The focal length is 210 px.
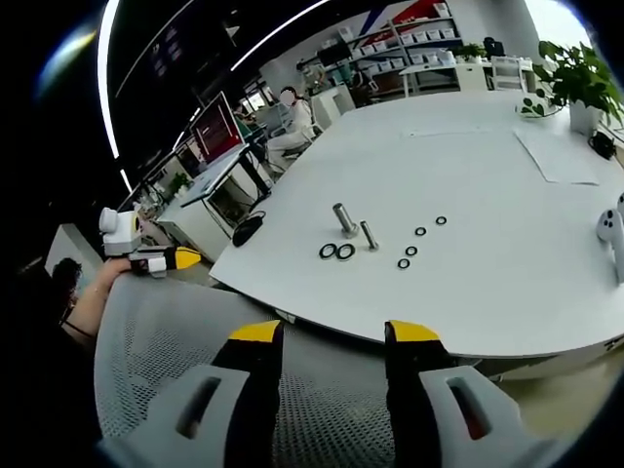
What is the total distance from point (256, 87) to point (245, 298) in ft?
18.172

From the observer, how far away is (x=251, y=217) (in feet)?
1.987

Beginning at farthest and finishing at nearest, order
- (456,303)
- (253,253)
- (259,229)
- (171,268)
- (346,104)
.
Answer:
(346,104) > (259,229) > (253,253) > (171,268) > (456,303)

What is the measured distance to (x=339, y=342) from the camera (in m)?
0.273

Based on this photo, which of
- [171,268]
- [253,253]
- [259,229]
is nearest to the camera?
[171,268]

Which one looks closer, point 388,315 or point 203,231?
point 388,315

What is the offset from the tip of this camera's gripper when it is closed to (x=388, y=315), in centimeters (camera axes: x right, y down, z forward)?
(7.5, 5.4, 12.3)

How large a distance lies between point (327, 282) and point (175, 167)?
5565 millimetres

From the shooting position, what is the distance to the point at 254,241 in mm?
541

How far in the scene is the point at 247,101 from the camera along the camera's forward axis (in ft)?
13.607

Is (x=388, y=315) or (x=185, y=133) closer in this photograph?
(x=388, y=315)

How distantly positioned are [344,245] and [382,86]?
18.964 ft

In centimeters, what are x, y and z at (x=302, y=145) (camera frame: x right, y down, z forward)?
(-25.3, -105.3, 230.7)

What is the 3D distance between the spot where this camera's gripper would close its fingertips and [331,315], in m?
0.176

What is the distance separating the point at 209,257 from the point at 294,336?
2.277 meters

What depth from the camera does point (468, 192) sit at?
1.040 ft

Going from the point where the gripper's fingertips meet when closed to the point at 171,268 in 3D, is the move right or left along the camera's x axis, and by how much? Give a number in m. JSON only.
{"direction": "left", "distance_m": 0.266}

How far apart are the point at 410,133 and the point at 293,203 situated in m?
0.444

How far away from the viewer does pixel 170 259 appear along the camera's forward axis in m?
0.272

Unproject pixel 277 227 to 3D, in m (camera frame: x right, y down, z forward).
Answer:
(-0.122, -0.015, 0.532)

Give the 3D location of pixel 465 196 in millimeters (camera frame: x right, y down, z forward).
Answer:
(264, -69, 315)

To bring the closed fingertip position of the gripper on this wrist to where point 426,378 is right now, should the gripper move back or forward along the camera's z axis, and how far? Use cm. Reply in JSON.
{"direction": "back", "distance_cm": 7.6}

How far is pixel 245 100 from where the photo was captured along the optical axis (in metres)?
4.107

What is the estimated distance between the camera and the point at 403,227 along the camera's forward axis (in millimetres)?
341

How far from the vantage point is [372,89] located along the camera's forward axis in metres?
3.974

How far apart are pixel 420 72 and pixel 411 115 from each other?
4840 mm

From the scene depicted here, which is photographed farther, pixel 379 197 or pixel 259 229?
pixel 259 229
